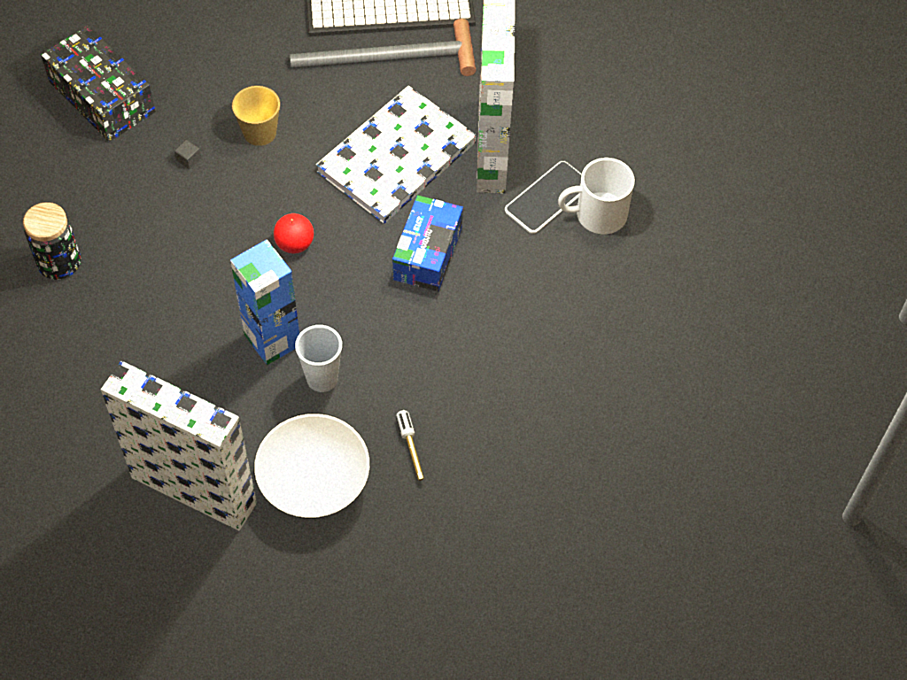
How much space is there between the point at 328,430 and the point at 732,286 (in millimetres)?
713

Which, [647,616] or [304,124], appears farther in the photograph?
[304,124]

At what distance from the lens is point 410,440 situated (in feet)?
8.385

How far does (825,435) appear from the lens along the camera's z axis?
2.589 m

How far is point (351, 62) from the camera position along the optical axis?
9.633ft

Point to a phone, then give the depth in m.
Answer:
[544,197], 2.799 m

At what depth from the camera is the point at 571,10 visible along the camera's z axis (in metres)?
3.020

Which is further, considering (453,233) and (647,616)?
(453,233)

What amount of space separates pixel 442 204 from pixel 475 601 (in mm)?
671

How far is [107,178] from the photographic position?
2815mm

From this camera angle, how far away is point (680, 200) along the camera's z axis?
2.810 m

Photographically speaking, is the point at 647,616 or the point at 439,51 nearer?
the point at 647,616

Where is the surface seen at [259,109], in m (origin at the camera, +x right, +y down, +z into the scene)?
(-0.334, -0.398, 2.859)

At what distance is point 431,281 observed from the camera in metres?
2.687

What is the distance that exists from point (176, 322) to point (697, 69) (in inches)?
40.61

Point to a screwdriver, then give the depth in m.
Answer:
(407,435), 2.558 m

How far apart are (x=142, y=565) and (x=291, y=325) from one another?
1.423 feet

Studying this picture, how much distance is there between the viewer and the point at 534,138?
9.421 ft

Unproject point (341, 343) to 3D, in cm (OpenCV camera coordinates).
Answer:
(-17.2, 0.5, 253.6)
